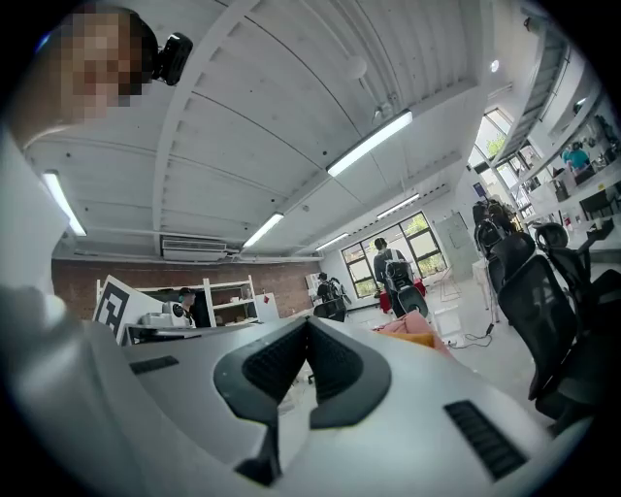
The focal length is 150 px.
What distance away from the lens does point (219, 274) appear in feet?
10.759

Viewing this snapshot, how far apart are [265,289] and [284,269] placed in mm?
1060

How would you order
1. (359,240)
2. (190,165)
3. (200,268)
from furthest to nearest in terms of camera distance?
(359,240) > (200,268) > (190,165)

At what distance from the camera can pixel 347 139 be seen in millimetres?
1652

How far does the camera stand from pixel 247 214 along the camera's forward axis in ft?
8.387

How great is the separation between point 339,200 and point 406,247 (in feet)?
11.173

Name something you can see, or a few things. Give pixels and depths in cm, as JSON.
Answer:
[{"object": "seat", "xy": [407, 326], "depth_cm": 86.4}]

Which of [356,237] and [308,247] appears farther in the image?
[356,237]

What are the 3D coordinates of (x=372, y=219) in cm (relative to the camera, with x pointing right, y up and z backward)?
(212.4, 86.2, -474.8)

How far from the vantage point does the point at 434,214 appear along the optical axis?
12.799 ft

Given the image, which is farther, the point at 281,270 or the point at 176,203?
the point at 281,270

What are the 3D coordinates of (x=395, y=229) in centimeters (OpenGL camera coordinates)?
(314.7, 56.9, -493.2)

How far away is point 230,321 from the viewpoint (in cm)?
292.6

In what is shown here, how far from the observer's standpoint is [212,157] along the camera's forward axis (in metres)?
1.351

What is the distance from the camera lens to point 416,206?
427.4 centimetres

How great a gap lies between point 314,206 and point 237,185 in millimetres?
1608

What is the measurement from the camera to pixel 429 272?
4.149m

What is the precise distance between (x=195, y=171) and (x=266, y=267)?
11.165 feet
